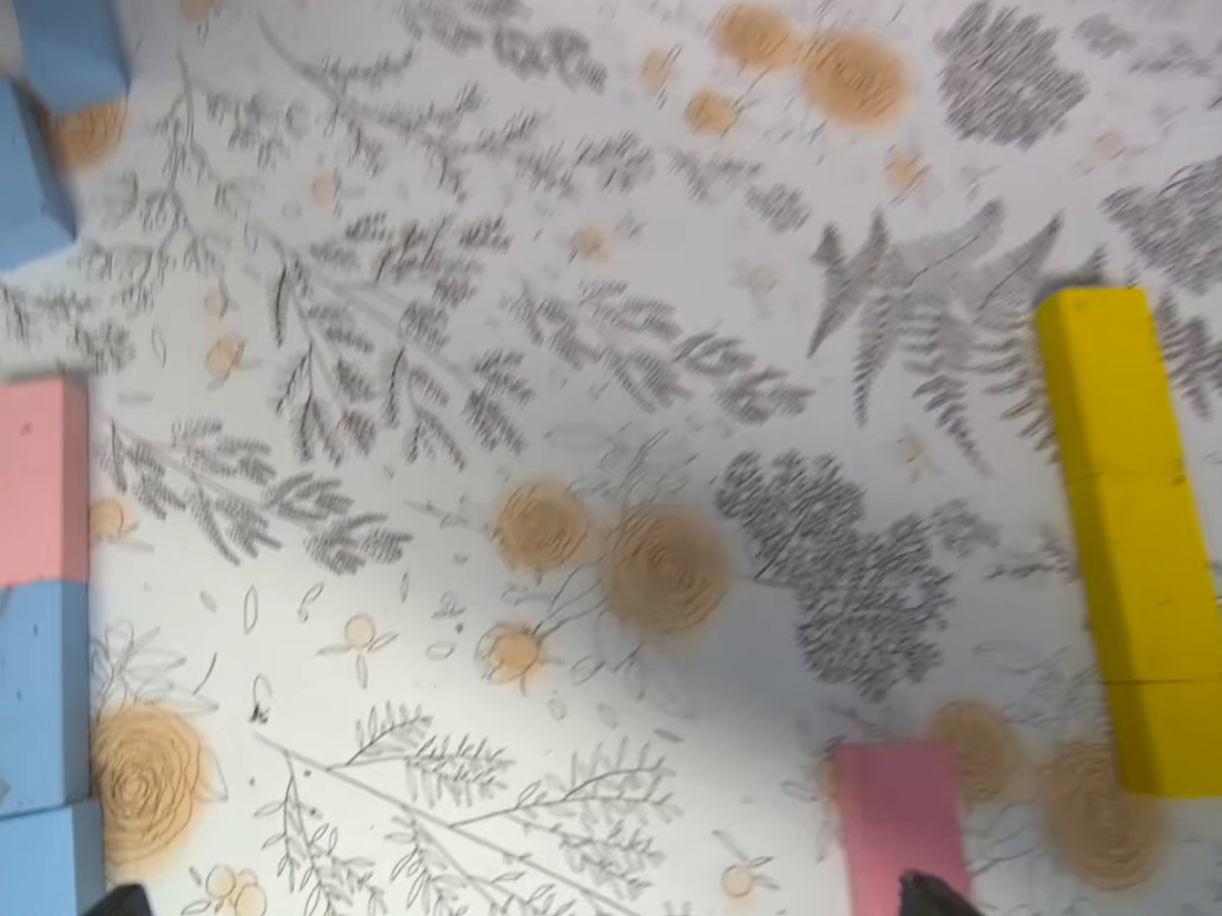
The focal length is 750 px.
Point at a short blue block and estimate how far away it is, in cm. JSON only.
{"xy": [16, 213], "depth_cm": 25.3}
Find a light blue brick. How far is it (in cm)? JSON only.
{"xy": [23, 624], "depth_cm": 22.0}
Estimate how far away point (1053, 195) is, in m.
0.281
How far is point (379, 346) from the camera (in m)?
0.260
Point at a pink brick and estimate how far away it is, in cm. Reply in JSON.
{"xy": [31, 417], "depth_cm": 23.6}
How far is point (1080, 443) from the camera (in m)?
0.247
